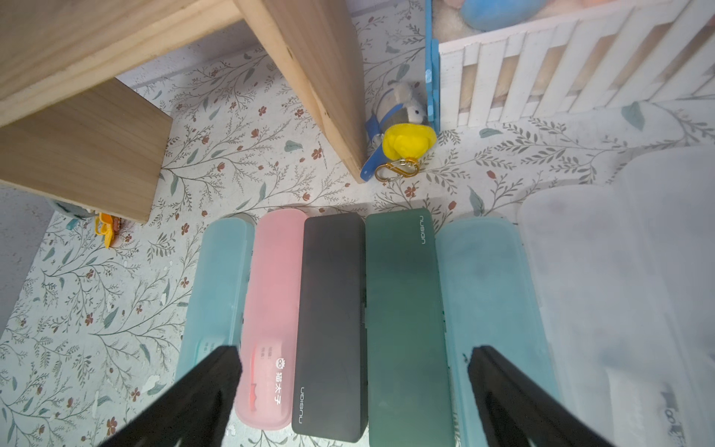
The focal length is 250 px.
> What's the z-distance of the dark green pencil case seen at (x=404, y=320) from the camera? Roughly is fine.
~23 centimetres.
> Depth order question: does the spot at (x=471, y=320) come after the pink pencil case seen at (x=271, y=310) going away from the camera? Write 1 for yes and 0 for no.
0
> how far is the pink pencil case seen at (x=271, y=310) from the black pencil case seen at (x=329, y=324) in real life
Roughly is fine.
~8 centimetres.
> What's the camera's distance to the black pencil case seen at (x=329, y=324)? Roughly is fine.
~25 centimetres.
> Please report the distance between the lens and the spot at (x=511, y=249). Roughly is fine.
~24 centimetres.
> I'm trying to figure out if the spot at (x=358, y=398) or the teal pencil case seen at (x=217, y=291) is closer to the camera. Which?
The spot at (x=358, y=398).
